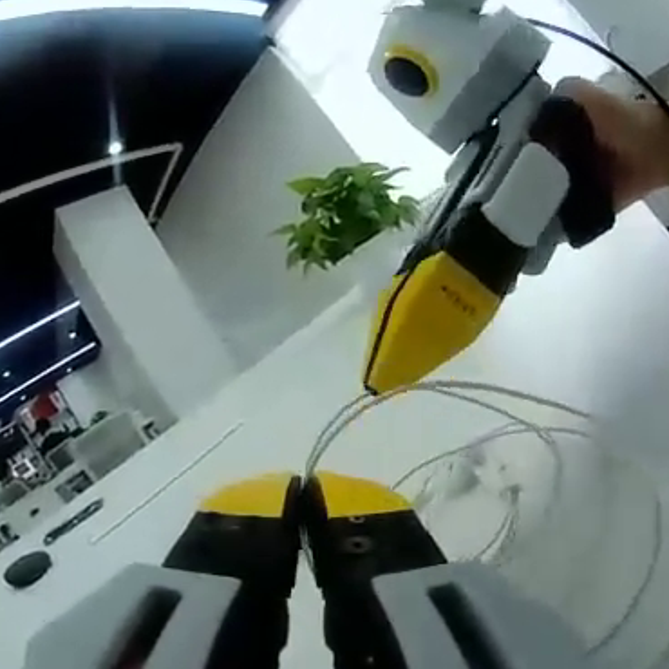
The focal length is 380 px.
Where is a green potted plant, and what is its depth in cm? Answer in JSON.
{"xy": [351, 203], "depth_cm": 89.4}
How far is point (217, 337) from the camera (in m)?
3.023
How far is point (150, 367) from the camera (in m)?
2.638
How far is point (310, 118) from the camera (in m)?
2.585
